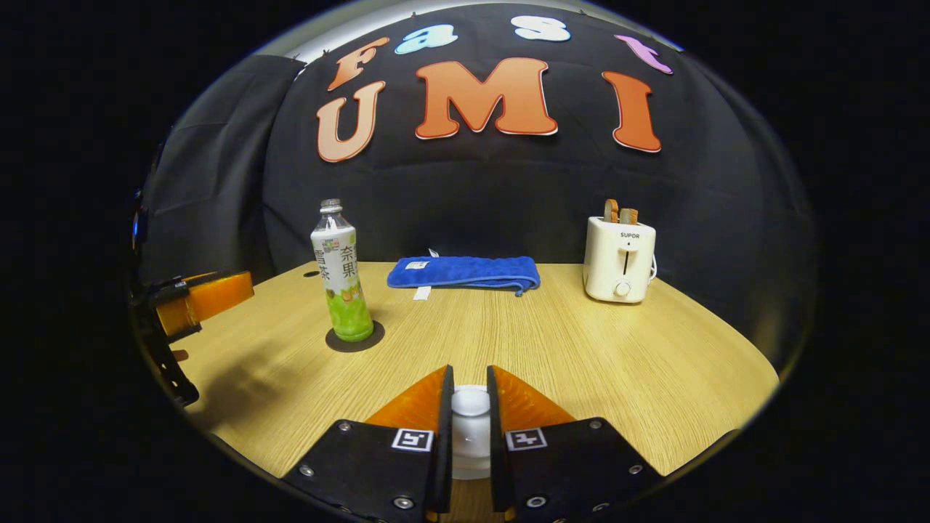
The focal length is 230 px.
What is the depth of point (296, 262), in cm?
70.1
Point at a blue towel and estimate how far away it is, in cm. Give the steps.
Pixel: (463, 271)
Edge pixels: (388, 276), (539, 276)
Size in the image = 539 − 388 = 151 px
Actual size ≈ 35.3 cm
Distance = focal length × actual size ÷ size in the image = 230 × 35.3 ÷ 151 = 53.8 cm
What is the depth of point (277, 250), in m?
0.643
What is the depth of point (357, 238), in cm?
70.4
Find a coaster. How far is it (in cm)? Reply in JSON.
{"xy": [340, 346], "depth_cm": 26.9}
